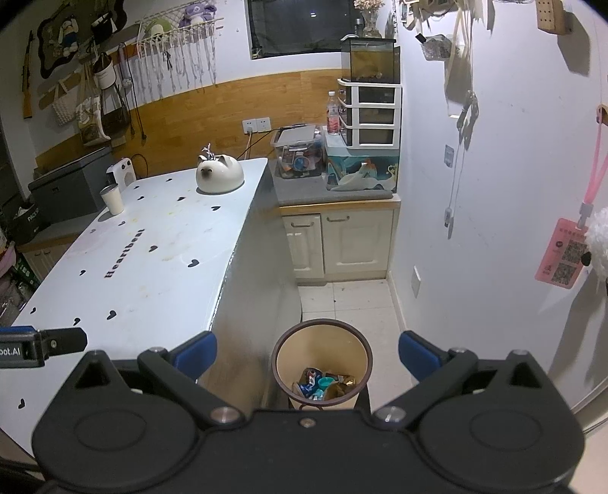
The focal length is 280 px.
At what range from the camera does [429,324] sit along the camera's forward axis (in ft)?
3.098

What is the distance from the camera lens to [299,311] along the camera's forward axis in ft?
4.600

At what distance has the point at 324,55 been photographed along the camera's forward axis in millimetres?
1308

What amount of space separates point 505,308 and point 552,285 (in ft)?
0.512

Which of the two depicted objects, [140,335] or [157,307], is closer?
[140,335]

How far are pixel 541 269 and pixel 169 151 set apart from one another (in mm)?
2006

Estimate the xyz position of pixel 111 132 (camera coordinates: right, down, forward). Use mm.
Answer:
(-1382, -911, 1454)

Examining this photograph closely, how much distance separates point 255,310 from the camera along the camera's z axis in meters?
0.722

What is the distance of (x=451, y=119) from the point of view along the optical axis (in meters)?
0.622

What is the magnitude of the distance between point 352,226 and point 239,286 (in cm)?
84.6

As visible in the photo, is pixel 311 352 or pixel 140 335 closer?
pixel 140 335

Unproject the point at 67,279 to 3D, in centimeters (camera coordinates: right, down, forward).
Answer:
(-72.5, 4.9, 61.0)

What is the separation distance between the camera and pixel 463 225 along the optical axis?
65.7 centimetres

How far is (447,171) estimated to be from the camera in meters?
0.706

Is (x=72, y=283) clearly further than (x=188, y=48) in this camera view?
No

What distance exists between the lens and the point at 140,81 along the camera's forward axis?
1309mm

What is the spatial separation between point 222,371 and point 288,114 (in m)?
1.529
